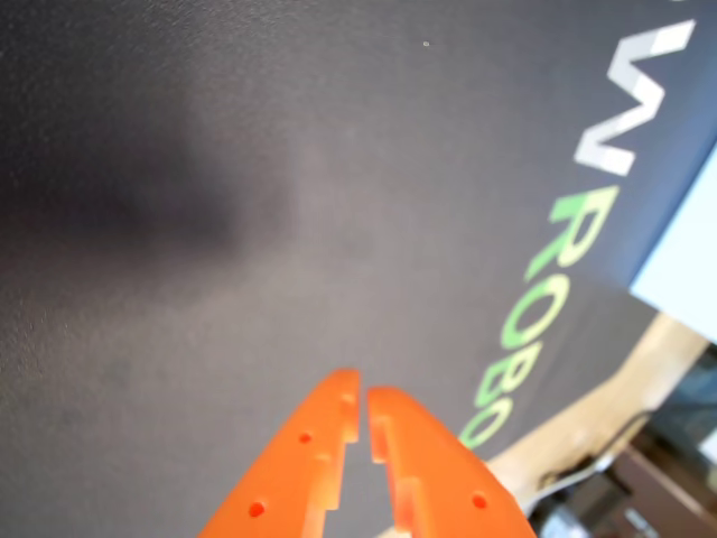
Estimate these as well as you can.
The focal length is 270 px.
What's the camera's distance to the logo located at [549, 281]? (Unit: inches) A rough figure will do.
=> Looks like 10 inches.
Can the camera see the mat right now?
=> Yes.
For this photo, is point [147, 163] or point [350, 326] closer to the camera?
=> Point [147, 163] is closer.
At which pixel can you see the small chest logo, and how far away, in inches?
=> I don't see a small chest logo.
